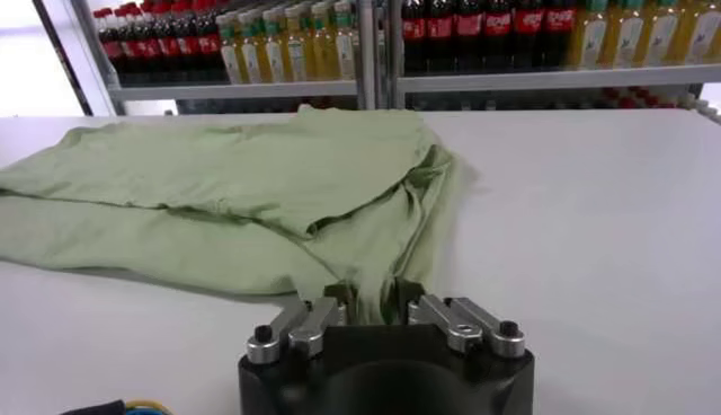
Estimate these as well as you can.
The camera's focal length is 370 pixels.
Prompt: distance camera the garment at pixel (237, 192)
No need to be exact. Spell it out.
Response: Fifteen inches

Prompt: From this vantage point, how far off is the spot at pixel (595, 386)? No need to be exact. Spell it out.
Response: Seven inches

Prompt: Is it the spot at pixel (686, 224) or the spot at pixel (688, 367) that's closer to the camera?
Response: The spot at pixel (688, 367)

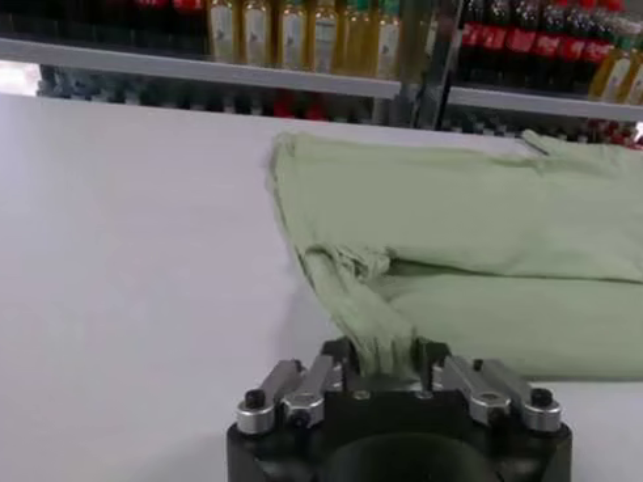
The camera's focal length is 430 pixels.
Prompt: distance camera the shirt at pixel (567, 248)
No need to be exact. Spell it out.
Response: Thirteen inches

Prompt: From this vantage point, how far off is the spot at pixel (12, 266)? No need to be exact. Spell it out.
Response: Ten inches

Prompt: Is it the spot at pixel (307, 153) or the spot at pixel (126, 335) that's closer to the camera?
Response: The spot at pixel (126, 335)

